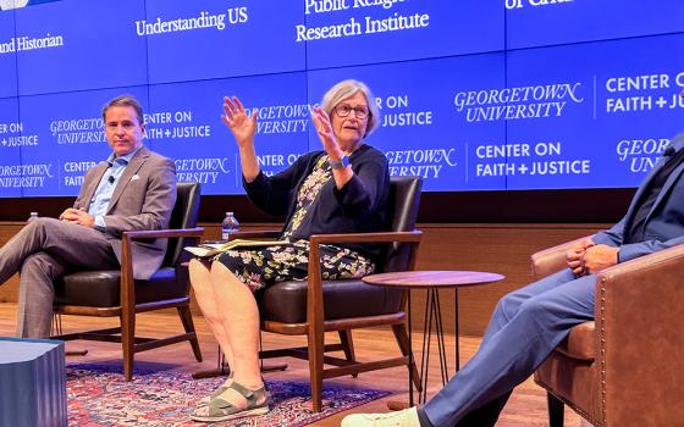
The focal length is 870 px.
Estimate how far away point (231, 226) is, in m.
5.172
